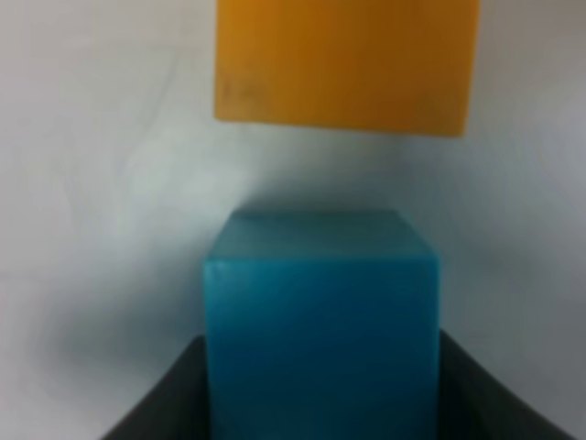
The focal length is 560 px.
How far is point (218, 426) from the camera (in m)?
0.099
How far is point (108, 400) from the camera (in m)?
0.093
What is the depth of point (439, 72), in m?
0.098
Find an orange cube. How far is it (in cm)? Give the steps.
Location: (347, 64)
Opposite edges: (215, 63), (471, 68)
Size in the image = √((471 − 215)² + (68 − 63)²) = 256 px
Actual size ≈ 4.5 cm
Depth = focal length × actual size / size in the image = 560 × 4.5 / 256 = 9.8 cm
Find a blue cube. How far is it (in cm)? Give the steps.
Location: (320, 313)
Opposite edges: (205, 324), (439, 324)
Size in the image = 439 − 205 = 234 px
Actual size ≈ 4.0 cm
Depth = focal length × actual size / size in the image = 560 × 4.0 / 234 = 9.6 cm
